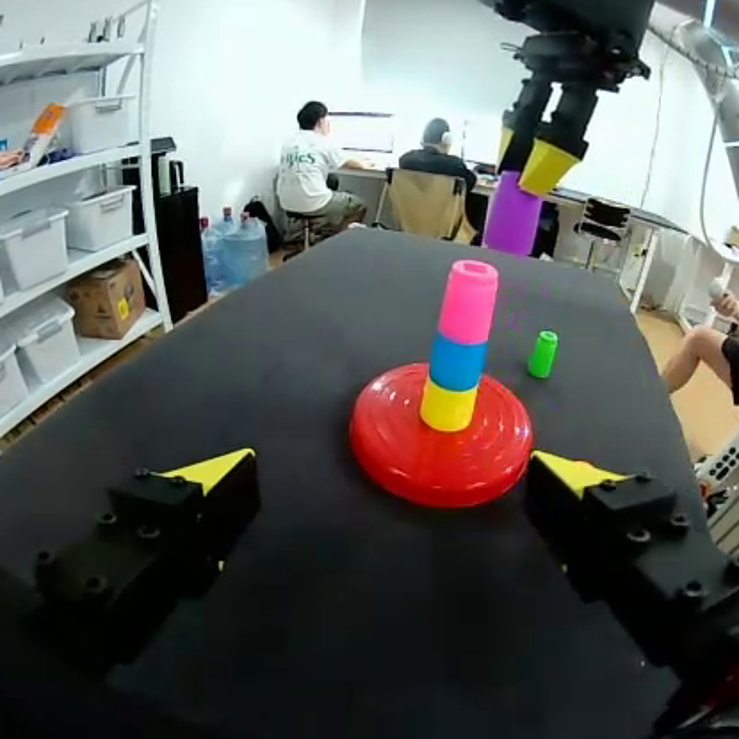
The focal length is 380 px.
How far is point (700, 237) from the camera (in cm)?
211.3
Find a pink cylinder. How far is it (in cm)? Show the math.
Position in the image: (471, 289)
Endpoints: (443, 297), (494, 307)
Size in the image = √((494 − 443)² + (307 − 297)²) = 52 px
Physical size ≈ 3.8 cm
Depth = focal length × physical size ÷ size in the image = 380 × 3.8 ÷ 52 = 27.8 cm
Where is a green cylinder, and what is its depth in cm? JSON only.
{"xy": [542, 360], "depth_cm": 42.6}
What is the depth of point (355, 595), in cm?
19.7
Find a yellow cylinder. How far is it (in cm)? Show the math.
Position in the image: (447, 410)
Endpoints: (422, 402), (473, 413)
Size in the image = √((473 − 422)² + (413 − 402)²) = 52 px
Physical size ≈ 4.5 cm
Depth = focal length × physical size ÷ size in the image = 380 × 4.5 ÷ 52 = 32.9 cm
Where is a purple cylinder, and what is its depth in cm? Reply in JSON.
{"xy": [513, 209], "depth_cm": 23.3}
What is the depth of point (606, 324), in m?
0.592
